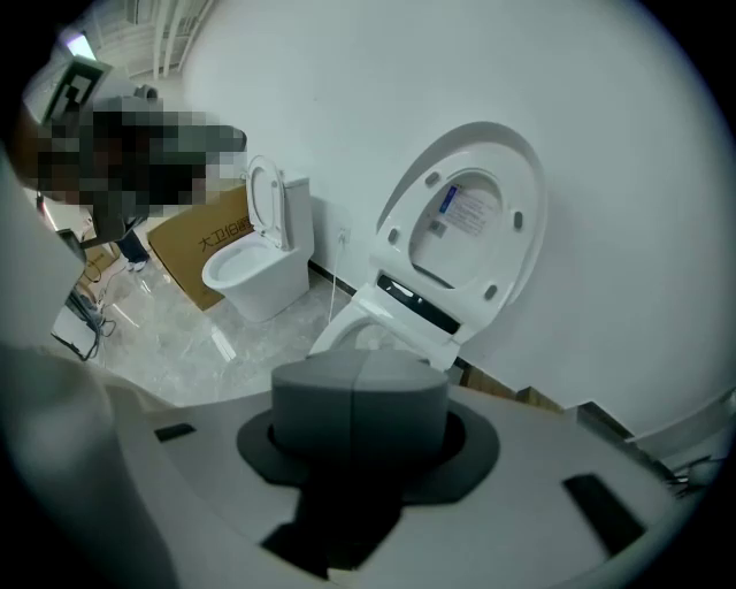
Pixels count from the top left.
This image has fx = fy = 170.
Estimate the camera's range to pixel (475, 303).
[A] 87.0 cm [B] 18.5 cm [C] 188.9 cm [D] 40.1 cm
[D]
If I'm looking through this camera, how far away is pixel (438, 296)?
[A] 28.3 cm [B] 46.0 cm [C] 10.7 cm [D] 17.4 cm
[B]
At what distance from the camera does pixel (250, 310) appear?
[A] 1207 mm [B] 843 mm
[B]
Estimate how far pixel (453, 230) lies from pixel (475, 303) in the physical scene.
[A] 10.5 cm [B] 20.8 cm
[B]
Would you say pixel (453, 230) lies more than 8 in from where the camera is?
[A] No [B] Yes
[B]
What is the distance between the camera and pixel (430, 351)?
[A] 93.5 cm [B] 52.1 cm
[B]
